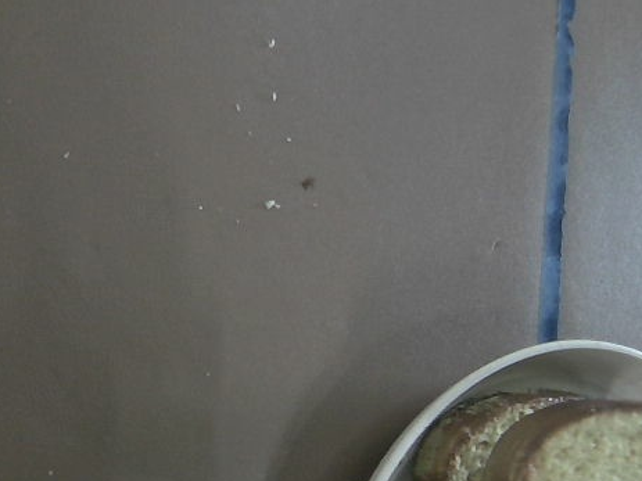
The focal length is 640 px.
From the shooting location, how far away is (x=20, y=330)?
0.175m

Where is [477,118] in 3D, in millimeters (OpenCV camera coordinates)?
(57, -45, 242)

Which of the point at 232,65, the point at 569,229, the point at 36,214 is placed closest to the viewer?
the point at 36,214

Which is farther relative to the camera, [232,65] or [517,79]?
[517,79]

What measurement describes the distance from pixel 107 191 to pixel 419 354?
0.116m

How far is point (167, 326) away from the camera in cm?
19.1

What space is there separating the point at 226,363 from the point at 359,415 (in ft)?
0.159

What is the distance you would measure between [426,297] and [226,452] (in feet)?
0.282

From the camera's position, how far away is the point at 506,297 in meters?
0.240

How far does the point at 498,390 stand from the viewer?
0.214 m

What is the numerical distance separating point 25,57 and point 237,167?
0.227ft

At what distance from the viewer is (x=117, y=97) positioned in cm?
19.2

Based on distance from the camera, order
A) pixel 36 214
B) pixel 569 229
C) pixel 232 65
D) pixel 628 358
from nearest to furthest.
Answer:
pixel 36 214 < pixel 232 65 < pixel 628 358 < pixel 569 229

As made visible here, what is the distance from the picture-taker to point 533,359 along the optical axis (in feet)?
0.704

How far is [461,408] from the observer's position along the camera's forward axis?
188mm

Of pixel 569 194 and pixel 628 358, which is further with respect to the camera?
pixel 569 194

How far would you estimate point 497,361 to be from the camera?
21.2 centimetres

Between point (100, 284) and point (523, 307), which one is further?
point (523, 307)

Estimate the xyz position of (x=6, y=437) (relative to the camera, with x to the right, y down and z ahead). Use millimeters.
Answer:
(-86, 54, 171)

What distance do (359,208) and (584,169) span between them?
0.099 m

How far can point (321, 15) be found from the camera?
0.221 metres

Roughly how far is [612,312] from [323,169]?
0.430ft

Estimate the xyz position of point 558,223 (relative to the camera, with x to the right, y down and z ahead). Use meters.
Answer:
(0.090, -0.006, 0.252)
